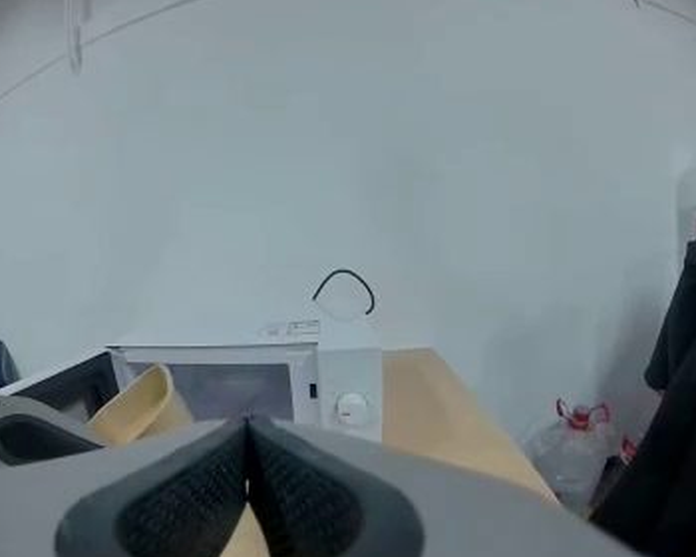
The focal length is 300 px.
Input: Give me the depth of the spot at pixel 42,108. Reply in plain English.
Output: The spot at pixel 42,108 appears at a camera distance of 710mm.
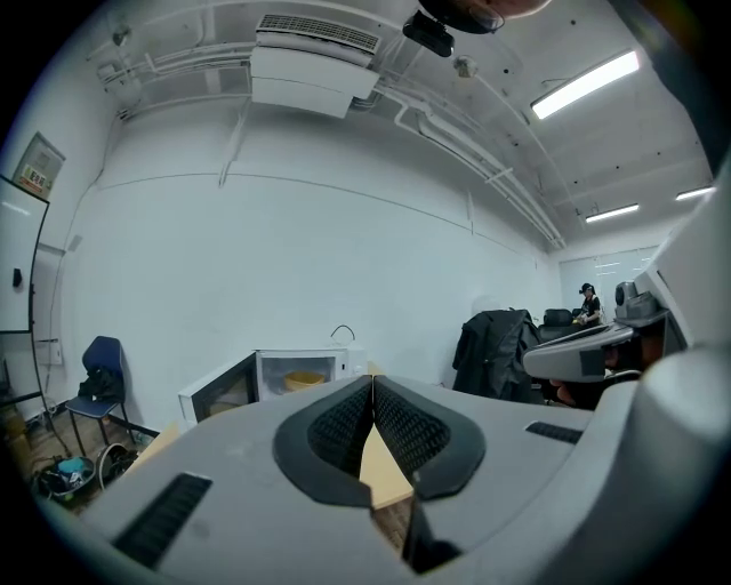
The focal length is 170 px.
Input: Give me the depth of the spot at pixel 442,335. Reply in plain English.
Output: The spot at pixel 442,335 appears at a camera distance of 1541mm.
